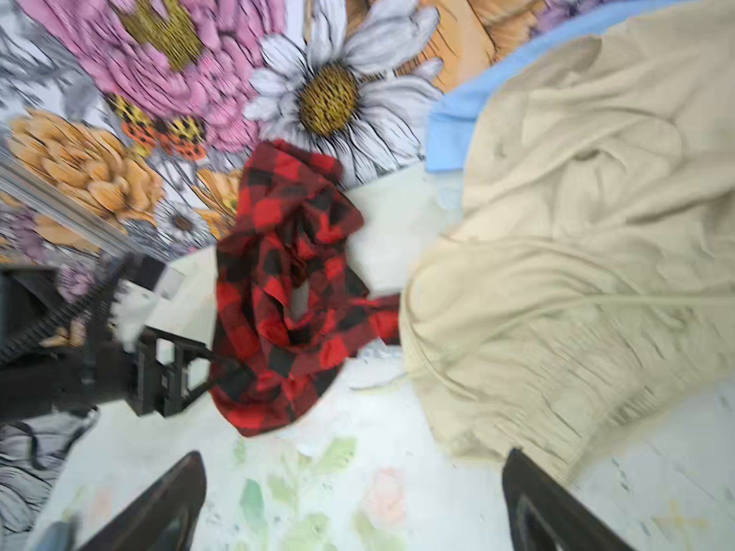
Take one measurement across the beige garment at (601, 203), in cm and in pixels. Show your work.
Physical size ≈ 36.0 cm
Edge pixels: (601, 37), (601, 451)
Size in pixels = 451 - 37 = 414 px
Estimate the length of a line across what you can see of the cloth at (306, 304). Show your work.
Physical size ≈ 37.9 cm
Edge pixels: (301, 415), (313, 153)
Size in pixels = √((313 - 301)² + (415 - 153)²) = 262 px
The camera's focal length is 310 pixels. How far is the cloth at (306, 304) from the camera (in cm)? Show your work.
Depth = focal length · physical size / size in pixels = 310 · 37.9 / 262 = 44.8 cm
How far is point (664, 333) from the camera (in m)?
0.206
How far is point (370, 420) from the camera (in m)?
0.324
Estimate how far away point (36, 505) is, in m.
0.565
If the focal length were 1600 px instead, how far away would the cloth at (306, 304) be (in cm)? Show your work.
Depth = focal length · physical size / size in pixels = 1600 · 37.9 / 262 = 231.5 cm
